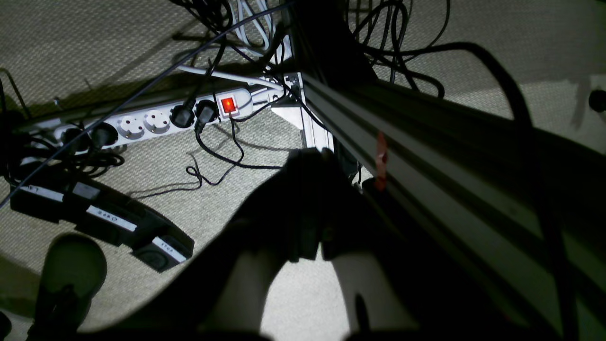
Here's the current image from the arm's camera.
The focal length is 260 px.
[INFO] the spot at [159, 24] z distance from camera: 18.0 inches
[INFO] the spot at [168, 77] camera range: 19.2 inches
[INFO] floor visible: Y
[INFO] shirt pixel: No shirt visible
